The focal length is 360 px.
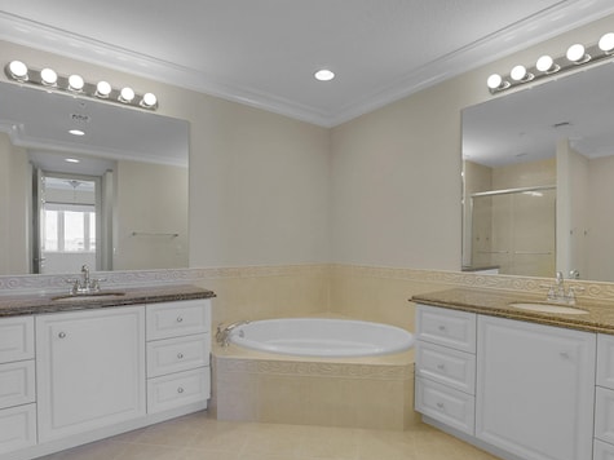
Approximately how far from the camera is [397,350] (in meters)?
2.48

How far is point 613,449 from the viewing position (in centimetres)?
144

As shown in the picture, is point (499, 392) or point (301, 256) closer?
point (499, 392)

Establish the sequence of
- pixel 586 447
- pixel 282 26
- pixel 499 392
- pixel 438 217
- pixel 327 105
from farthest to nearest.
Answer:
pixel 327 105 > pixel 438 217 > pixel 282 26 > pixel 499 392 > pixel 586 447

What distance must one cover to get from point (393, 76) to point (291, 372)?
238 cm

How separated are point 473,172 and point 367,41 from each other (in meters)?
1.18

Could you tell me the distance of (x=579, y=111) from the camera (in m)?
2.10

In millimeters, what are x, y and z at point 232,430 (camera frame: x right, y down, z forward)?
(-479, 1298, 2272)

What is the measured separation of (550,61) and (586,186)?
0.78 metres

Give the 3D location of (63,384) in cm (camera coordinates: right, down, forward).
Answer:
(-133, 85, 199)

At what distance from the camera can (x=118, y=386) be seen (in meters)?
2.15

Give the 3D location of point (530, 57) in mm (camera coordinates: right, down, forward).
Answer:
(1428, -1095, 2271)

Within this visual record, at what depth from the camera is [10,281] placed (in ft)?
7.52

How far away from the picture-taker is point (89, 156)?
266 cm

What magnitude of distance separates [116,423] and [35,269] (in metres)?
1.12

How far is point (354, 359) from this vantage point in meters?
2.32

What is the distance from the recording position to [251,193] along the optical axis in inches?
130

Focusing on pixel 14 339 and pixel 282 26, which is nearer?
pixel 14 339

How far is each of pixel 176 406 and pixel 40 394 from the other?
29.9 inches

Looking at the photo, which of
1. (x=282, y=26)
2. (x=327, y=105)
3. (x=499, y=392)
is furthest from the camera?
(x=327, y=105)

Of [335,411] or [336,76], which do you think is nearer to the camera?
[335,411]

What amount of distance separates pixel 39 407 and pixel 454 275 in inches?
106

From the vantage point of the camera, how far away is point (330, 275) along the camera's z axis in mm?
3751
